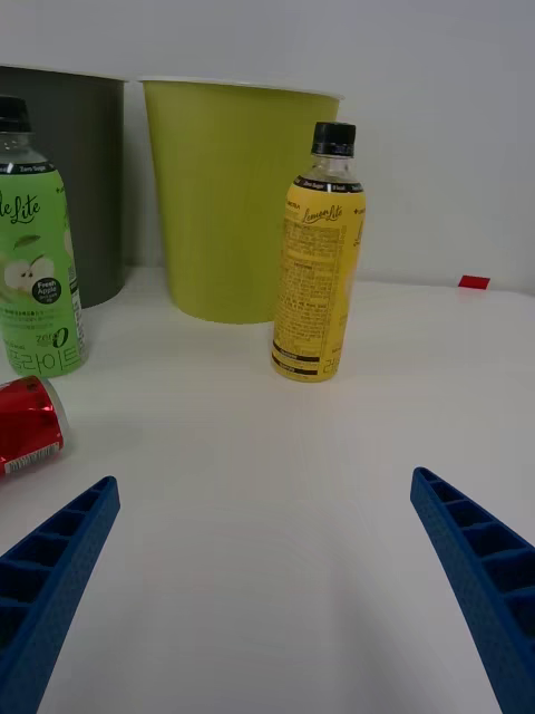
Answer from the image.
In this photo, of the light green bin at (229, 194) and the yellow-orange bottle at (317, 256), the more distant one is the light green bin.
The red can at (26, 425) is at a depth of 10.1 inches.
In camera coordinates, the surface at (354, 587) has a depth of 8.9 inches.
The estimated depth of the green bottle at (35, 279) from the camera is 12.8 inches.
